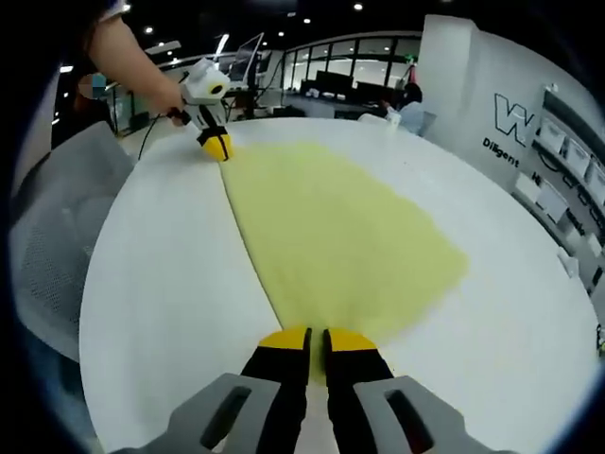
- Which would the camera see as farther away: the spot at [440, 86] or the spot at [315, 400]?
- The spot at [440, 86] is farther.
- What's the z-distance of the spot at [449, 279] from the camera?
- I'd say 6.6 in.
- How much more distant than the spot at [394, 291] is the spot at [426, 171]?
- Looks like 10.0 in.
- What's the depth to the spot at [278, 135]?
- 17.6 in.
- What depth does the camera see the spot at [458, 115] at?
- Close to 62.8 in.
